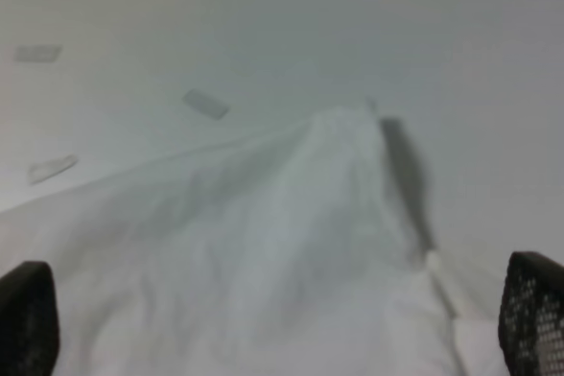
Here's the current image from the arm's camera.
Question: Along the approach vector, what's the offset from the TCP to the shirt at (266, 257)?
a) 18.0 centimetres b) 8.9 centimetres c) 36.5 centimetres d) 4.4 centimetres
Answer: a

